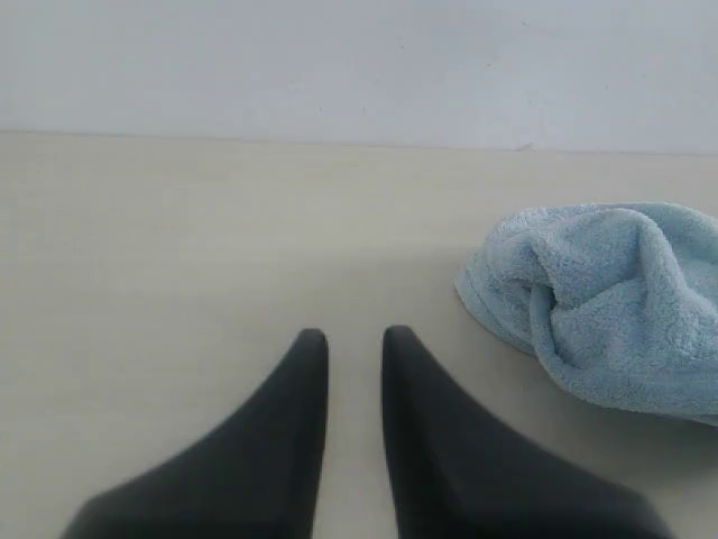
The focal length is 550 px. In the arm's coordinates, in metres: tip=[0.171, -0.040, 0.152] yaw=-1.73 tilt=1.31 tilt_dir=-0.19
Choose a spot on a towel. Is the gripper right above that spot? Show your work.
Towel: at (604, 291)
Spot straight below the gripper: below the picture
Error right in the picture: about 0.165 m
Error up in the picture: about 0.184 m
Picture right, in the arm's axes = (cos(yaw), sin(yaw)) = (cos(-1.73), sin(-1.73)) = (-0.159, -0.987)
Picture up, in the arm's axes = (-sin(yaw), cos(yaw)) = (0.987, -0.159)
Move = error right * picture right + error up * picture up = 0.165 * (-0.159, -0.987) + 0.184 * (0.987, -0.159) = (0.155, -0.192) m
Target = tip + move = (0.171, -0.040) + (0.155, -0.192) = (0.326, -0.232) m
Distance to move = sqrt(0.155^2 + (-0.192)^2) = 0.247 m
Lined up (within 0.02 m)? 0.247 >= 0.02, so no
